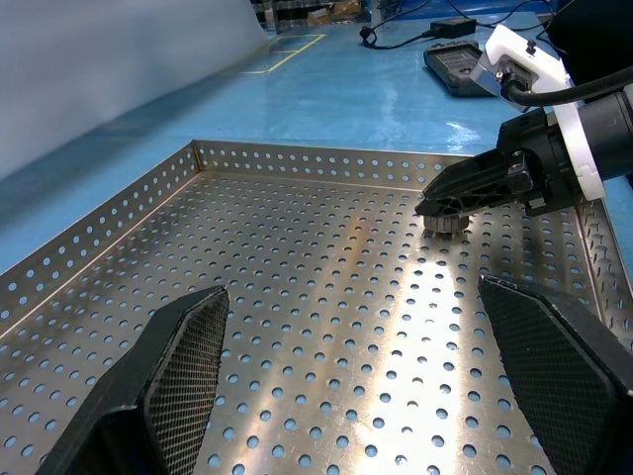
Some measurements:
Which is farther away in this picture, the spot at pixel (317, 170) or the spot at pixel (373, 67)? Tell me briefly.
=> Probably the spot at pixel (373, 67).
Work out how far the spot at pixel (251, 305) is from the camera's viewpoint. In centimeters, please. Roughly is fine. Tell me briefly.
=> Looks like 27 centimeters.
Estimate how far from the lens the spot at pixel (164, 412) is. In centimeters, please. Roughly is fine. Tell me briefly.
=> About 7 centimeters from the camera.
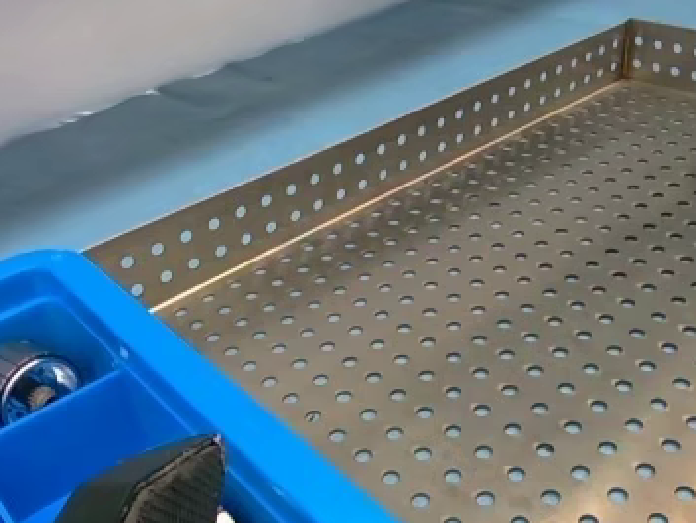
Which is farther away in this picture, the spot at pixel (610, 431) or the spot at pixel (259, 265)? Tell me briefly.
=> Probably the spot at pixel (259, 265).
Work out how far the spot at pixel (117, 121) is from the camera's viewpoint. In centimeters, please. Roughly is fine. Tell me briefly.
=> Looks like 58 centimeters.
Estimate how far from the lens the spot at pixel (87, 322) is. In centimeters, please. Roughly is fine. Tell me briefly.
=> About 27 centimeters from the camera.
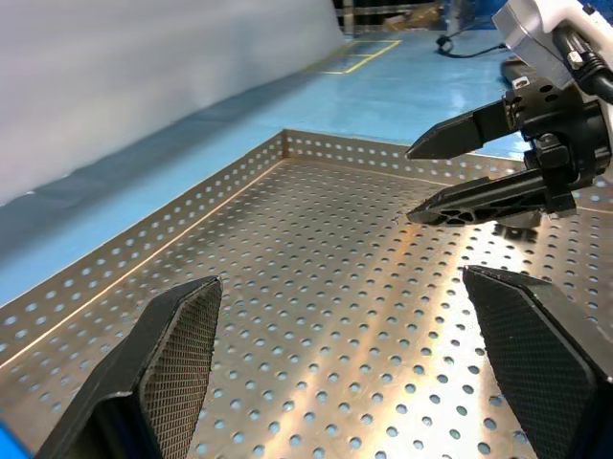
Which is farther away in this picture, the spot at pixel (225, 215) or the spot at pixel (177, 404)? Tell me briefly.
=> Probably the spot at pixel (225, 215).
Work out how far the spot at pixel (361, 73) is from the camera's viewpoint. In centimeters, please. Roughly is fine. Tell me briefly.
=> Looks like 83 centimeters.
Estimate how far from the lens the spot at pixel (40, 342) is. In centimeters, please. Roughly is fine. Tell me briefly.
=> About 28 centimeters from the camera.
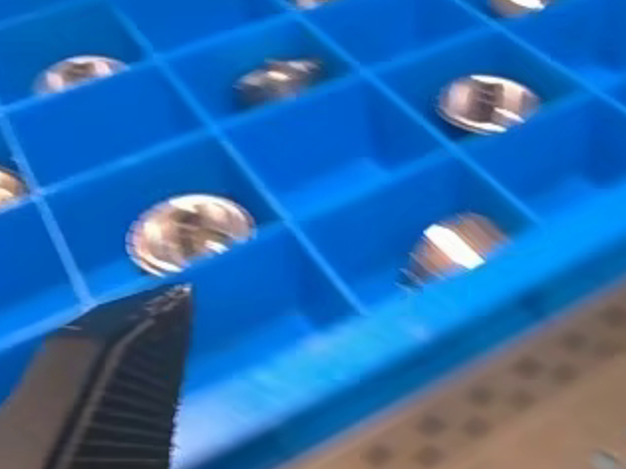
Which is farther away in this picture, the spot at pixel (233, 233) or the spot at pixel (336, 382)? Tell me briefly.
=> Probably the spot at pixel (233, 233).
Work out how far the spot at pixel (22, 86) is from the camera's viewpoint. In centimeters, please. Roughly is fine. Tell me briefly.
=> Looks like 33 centimeters.
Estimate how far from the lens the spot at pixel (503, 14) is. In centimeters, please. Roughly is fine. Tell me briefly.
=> About 34 centimeters from the camera.
